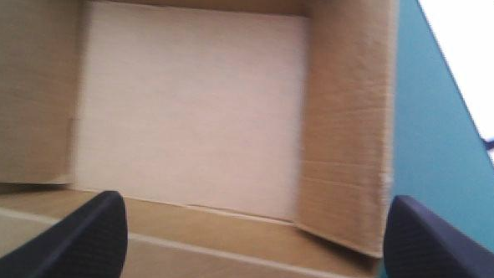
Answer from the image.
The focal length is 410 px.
Q: Left or right: where is the box @ (212,76) relative to the jaws? Reply in plain English.
A: Looks like left.
Q: Quick check: fingertips to the box @ (212,76), along the approach axis, how far? Roughly is fine. Reply in plain English.
A: Looks like 25 centimetres.
